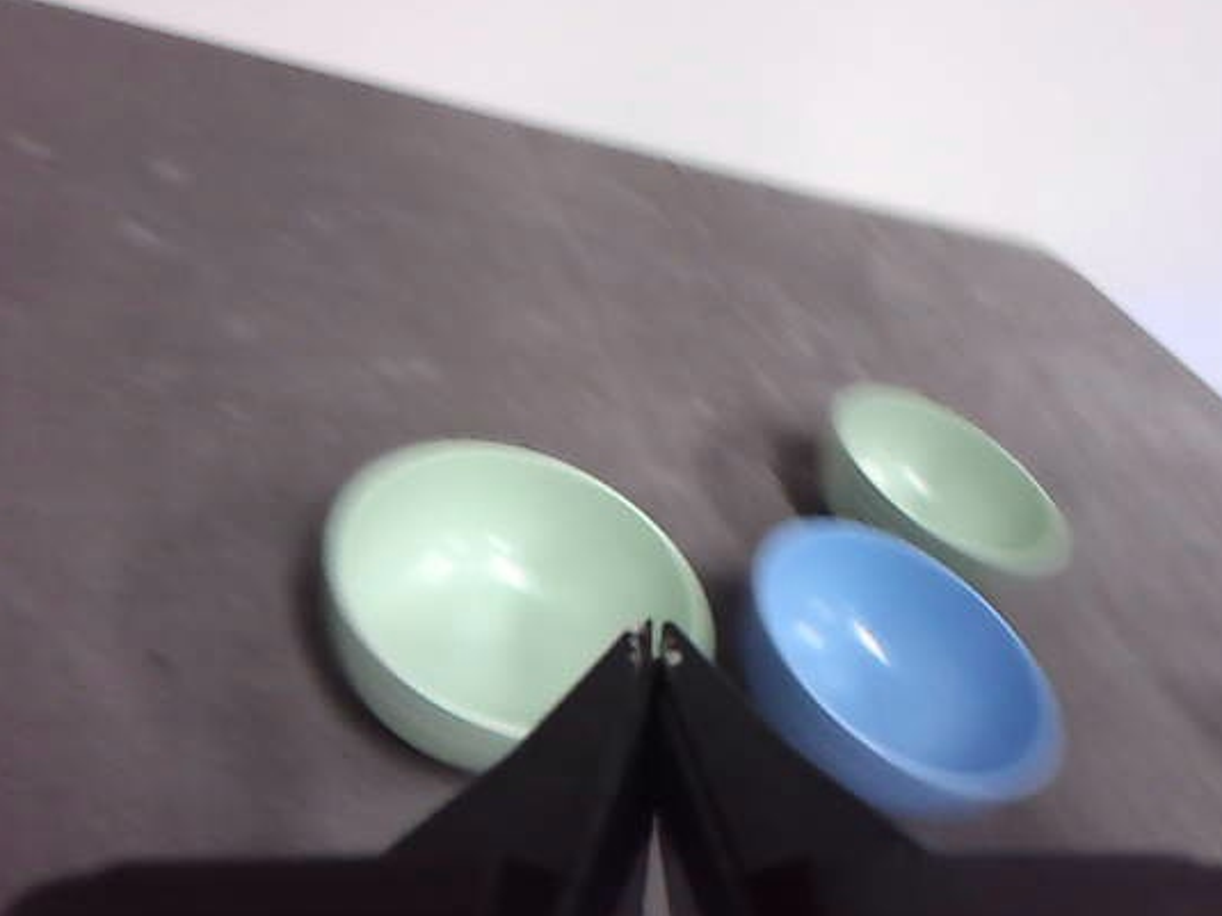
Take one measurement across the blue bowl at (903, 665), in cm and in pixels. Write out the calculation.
Real size: about 13.8 cm
Edges: (751, 562), (1035, 789)
Size in the image = sqrt((1035 - 751)^2 + (789 - 562)^2) = 364 px
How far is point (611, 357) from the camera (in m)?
0.621
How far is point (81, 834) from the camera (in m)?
0.292
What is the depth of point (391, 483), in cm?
37.6
